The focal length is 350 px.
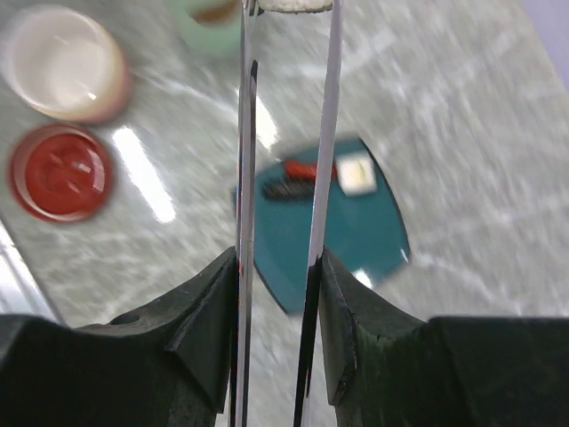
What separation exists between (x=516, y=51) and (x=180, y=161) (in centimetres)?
45.2

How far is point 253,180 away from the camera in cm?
42.7

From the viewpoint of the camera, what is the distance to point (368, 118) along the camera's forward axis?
0.44 m

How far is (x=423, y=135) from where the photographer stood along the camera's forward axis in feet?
1.46

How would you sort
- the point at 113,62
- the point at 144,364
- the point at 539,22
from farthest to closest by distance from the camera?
the point at 539,22, the point at 113,62, the point at 144,364

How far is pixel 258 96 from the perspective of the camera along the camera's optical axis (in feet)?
1.43

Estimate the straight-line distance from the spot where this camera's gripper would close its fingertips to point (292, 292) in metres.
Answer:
0.28

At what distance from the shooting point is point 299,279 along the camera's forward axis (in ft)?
1.39

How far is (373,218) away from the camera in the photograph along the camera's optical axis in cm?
42.5

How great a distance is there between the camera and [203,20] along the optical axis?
0.35 m

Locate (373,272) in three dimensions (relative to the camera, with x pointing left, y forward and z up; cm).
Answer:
(-10.1, 42.6, -7.4)

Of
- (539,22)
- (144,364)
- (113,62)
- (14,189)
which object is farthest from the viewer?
(539,22)

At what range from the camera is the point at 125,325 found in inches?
2.75

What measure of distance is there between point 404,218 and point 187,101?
0.31 metres

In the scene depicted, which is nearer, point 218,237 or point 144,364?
point 144,364

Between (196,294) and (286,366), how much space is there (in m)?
0.39

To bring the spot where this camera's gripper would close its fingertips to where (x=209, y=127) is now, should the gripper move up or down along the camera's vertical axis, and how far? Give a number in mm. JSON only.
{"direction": "up", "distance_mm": 122}

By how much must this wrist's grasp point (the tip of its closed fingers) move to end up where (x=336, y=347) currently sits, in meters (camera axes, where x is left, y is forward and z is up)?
(-0.016, -0.068, -0.013)

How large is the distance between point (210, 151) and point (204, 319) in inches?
14.49

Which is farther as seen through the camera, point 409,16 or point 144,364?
point 409,16

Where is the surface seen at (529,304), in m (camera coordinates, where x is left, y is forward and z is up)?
(-0.314, 0.455, -0.123)

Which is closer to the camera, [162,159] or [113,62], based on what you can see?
[113,62]

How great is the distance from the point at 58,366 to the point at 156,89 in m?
0.45

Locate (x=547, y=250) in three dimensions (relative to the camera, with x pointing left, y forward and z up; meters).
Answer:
(-0.337, 0.455, -0.051)

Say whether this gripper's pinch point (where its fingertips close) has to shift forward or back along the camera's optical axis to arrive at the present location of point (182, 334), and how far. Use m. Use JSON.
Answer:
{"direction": "back", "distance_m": 0.077}

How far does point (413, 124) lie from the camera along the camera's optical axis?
44.4 centimetres

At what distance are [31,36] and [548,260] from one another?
0.68 m
